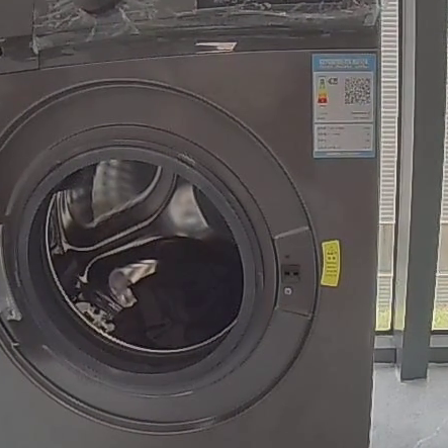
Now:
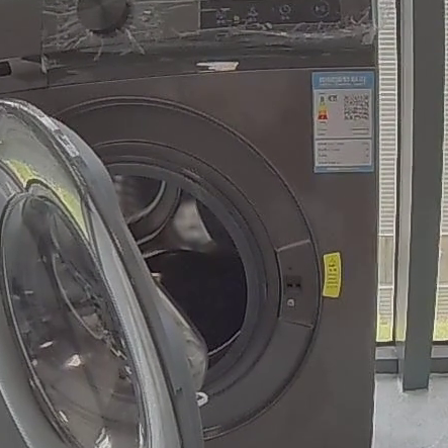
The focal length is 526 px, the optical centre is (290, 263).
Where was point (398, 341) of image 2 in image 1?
[397, 330]
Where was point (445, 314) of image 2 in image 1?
[443, 303]
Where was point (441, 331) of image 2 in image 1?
[439, 320]
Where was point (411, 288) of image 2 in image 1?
[410, 277]
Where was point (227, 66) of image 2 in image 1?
[224, 47]
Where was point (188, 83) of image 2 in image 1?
[185, 65]
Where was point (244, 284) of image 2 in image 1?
[240, 272]
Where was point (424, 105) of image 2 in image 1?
[425, 91]
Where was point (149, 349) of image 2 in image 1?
moved
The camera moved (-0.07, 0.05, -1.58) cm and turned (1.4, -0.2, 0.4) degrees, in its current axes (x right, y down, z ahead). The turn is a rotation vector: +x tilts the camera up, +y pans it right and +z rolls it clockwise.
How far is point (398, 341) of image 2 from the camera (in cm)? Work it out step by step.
Match in image 1: (397, 330)
Lens distortion: small
Without the rotation = (397, 330) rotated by (-1.4, 0.2, -0.4) degrees = (400, 342)
Disparity in x = 400 - 398 = 2 px, too small to triangulate
Estimated depth ≈ 125.5 cm
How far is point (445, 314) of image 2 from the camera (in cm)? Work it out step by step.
Match in image 1: (443, 303)
Lens distortion: small
Without the rotation = (443, 303) rotated by (-1.4, 0.2, -0.4) degrees = (446, 315)
Disparity in x = 446 - 445 = 1 px, too small to triangulate
Estimated depth ≈ 127.9 cm
